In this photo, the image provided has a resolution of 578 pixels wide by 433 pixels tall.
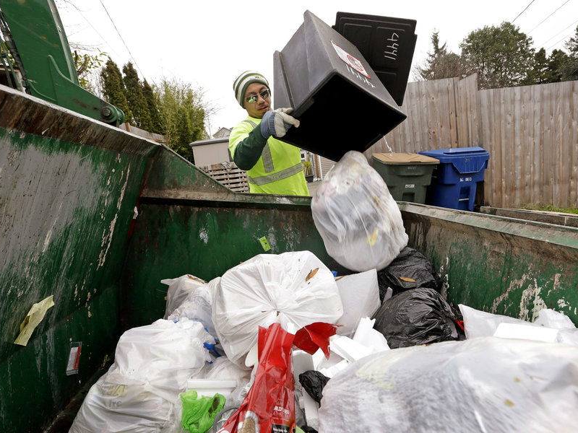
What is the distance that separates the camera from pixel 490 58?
22.0m

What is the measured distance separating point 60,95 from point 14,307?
3.46 feet

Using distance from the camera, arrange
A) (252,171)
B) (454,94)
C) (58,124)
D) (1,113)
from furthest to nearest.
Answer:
(454,94), (252,171), (58,124), (1,113)

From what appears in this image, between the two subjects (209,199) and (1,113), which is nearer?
(1,113)

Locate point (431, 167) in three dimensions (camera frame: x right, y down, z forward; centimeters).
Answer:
(185, -63, 447)

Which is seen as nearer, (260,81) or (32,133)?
(32,133)

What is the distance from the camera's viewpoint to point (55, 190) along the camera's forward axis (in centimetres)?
124

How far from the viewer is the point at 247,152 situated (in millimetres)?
2196

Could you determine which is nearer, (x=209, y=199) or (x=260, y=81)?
(x=209, y=199)

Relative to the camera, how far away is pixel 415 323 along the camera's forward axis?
131cm

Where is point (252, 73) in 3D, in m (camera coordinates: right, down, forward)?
(-0.27, -1.06, 2.62)

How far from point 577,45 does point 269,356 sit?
736 inches

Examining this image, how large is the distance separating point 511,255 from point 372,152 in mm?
4502

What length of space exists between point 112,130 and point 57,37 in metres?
0.63

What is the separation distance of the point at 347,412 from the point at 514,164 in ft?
21.0

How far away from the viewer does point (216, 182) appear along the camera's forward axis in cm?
218

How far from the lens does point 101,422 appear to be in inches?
49.7

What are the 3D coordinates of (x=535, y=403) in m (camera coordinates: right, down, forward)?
(0.34, 0.26, 0.48)

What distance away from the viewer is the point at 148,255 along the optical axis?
87.6 inches

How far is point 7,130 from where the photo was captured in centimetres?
96

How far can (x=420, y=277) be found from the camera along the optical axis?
1662 millimetres

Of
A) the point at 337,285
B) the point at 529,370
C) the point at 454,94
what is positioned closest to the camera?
the point at 529,370

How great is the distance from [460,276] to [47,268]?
5.58 ft
